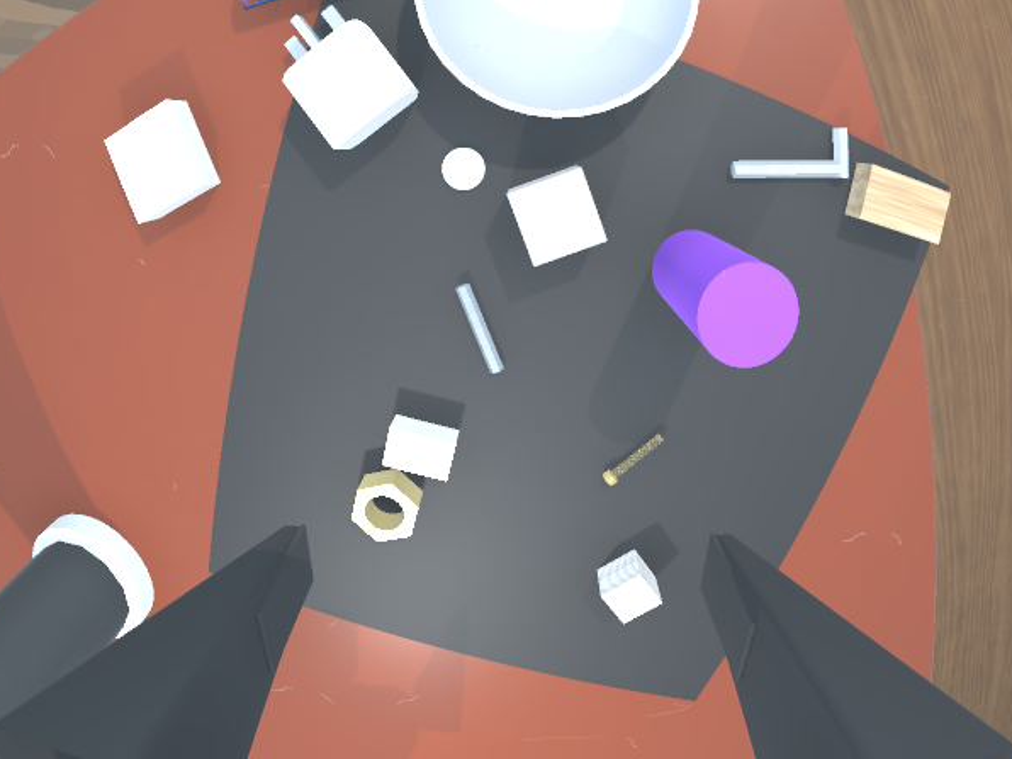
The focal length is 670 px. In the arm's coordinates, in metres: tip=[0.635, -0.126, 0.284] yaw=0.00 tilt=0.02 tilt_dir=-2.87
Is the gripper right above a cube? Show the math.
Cube: pixel (556, 214)
Spot straight below the gripper: (519, 316)
Error right in the image ≈ 0.014 m
Error up in the image ≈ 0.052 m
Image right, in the arm's axes = (cos(yaw), sin(yaw)) = (cos(0.00), sin(0.00)) = (1.000, 0.000)
Image up, in the arm's axes = (-sin(yaw), cos(yaw)) = (0.000, 1.000)
Move = error right * image right + error up * image up = 0.014 * (1.000, 0.000) + 0.052 * (0.000, 1.000) = (0.014, 0.052) m
New position = tip + move = (0.635, -0.126) + (0.014, 0.052) = (0.649, -0.074) m
Distance to move = sqrt(0.014^2 + 0.052^2) = 0.054 m
Lined up (within 0.02 m)? 0.054 >= 0.02, so no
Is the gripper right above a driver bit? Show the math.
Driver bit: pixel (479, 328)
Spot straight below the gripper: (519, 316)
Error right in the image ≈ -0.019 m
Error up in the image ≈ -0.004 m
Image right, in the arm's axes = (cos(yaw), sin(yaw)) = (cos(0.00), sin(0.00)) = (1.000, 0.000)
Image up, in the arm's axes = (-sin(yaw), cos(yaw)) = (0.000, 1.000)
Move = error right * image right + error up * image up = -0.019 * (1.000, 0.000) + (-0.004) * (0.000, 1.000) = (-0.019, -0.004) m
New position = tip + move = (0.635, -0.126) + (-0.019, -0.004) = (0.616, -0.130) m
Distance to move = sqrt((-0.019)^2 + (-0.004)^2) = 0.019 m
Lined up (within 0.02 m)? 0.019 < 0.02, so yes
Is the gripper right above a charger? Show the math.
Charger: pixel (345, 80)
Spot straight below the gripper: (519, 316)
Error right in the image ≈ -0.073 m
Error up in the image ≈ 0.108 m
Image right, in the arm's axes = (cos(yaw), sin(yaw)) = (cos(0.00), sin(0.00)) = (1.000, 0.000)
Image up, in the arm's axes = (-sin(yaw), cos(yaw)) = (0.000, 1.000)
Move = error right * image right + error up * image up = -0.073 * (1.000, 0.000) + 0.108 * (0.000, 1.000) = (-0.073, 0.108) m
New position = tip + move = (0.635, -0.126) + (-0.073, 0.108) = (0.562, -0.018) m
Distance to move = sqrt((-0.073)^2 + 0.108^2) = 0.130 m
Lined up (within 0.02 m)? 0.130 >= 0.02, so no
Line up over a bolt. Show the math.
Bolt: pixel (630, 461)
Spot straight below the gripper: (519, 316)
Error right in the image ≈ 0.057 m
Error up in the image ≈ -0.071 m
Image right, in the arm's axes = (cos(yaw), sin(yaw)) = (cos(0.00), sin(0.00)) = (1.000, 0.000)
Image up, in the arm's axes = (-sin(yaw), cos(yaw)) = (0.000, 1.000)
Move = error right * image right + error up * image up = 0.057 * (1.000, 0.000) + (-0.071) * (0.000, 1.000) = (0.057, -0.071) m
New position = tip + move = (0.635, -0.126) + (0.057, -0.071) = (0.692, -0.197) m
Distance to move = sqrt(0.057^2 + (-0.071)^2) = 0.091 m
Lined up already (within 0.02 m)? 0.091 >= 0.02, so no
